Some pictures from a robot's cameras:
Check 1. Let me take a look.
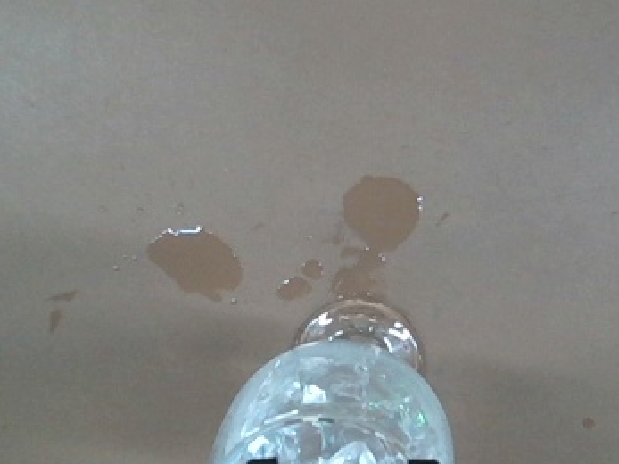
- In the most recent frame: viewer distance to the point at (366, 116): 36.7 cm.
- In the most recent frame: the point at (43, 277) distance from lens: 39.2 cm.
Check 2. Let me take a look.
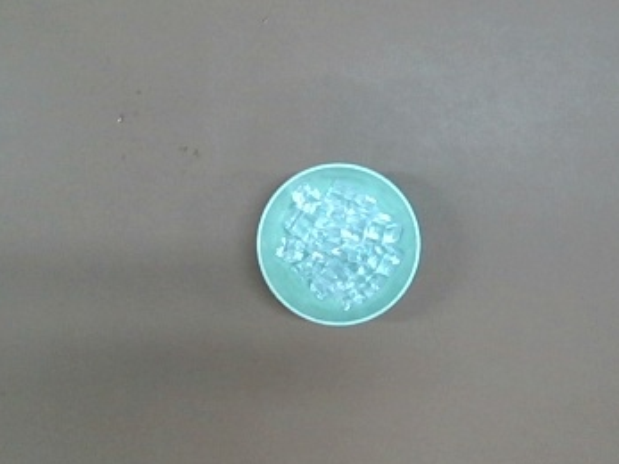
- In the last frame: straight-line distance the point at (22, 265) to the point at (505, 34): 47.7 cm.
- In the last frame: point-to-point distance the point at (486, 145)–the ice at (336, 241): 15.9 cm.
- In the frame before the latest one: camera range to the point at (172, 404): 38.5 cm.
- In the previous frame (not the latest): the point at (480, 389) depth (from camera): 36.4 cm.
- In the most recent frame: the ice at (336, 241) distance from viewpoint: 60.0 cm.
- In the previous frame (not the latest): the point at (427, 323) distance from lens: 36.6 cm.
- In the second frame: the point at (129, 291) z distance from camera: 64.3 cm.
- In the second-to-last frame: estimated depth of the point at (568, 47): 35.3 cm.
